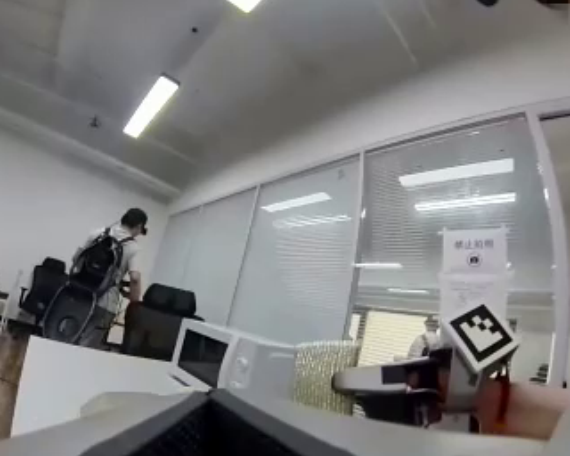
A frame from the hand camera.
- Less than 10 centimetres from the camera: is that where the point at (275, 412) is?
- yes
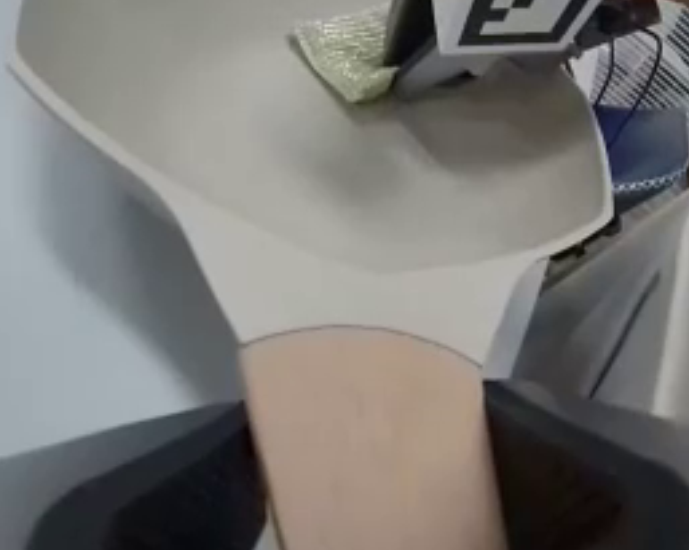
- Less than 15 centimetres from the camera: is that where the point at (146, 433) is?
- yes
